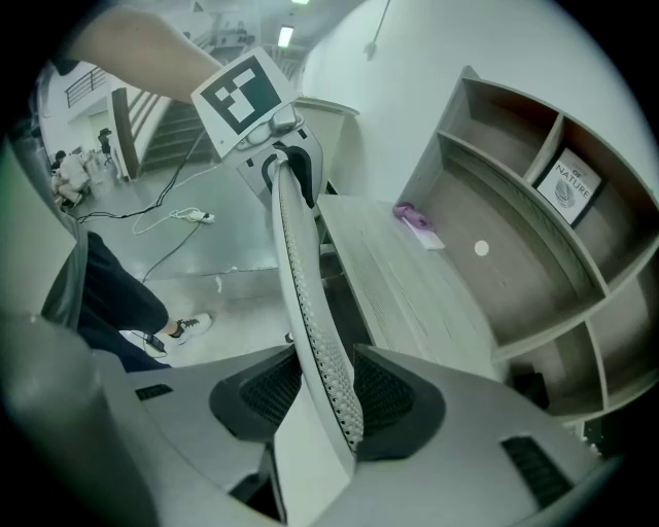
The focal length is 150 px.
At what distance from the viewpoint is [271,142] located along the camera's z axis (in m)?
0.14

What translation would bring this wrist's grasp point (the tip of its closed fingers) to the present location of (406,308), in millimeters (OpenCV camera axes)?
(176, 39, 212)

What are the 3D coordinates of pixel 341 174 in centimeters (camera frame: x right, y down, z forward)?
(9.5, -80.6, 122.5)

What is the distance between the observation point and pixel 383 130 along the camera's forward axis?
2.302ft

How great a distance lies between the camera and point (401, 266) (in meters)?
0.40

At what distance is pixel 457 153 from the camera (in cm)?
37.9

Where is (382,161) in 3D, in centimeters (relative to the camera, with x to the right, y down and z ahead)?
(30.3, -61.7, 77.1)

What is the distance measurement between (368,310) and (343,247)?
16.8cm

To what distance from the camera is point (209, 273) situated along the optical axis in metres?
0.69

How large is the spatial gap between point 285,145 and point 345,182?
1193 millimetres

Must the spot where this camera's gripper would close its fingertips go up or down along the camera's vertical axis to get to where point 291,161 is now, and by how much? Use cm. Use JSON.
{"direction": "up", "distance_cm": 19.9}

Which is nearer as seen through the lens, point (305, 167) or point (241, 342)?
point (305, 167)

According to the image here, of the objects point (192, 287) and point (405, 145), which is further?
point (192, 287)

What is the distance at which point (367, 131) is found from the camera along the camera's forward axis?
83.0cm

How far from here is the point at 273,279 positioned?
0.87m

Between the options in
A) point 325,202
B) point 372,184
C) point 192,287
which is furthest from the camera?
point 372,184

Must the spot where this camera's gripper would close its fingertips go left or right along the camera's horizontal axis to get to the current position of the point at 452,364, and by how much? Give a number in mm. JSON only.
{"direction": "right", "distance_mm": 272}

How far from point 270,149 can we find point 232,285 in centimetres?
85.9

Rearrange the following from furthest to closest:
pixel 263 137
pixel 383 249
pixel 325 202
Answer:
pixel 325 202, pixel 383 249, pixel 263 137

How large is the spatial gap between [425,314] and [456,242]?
343 mm

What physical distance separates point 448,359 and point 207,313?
1.18 metres

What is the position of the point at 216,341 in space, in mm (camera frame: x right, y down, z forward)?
(-671, 439, 741)

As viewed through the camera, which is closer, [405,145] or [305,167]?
[305,167]

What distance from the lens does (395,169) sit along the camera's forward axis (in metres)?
0.70

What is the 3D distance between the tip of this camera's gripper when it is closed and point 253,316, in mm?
958

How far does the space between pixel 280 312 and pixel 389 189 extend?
99.3 cm

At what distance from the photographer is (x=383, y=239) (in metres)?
0.45
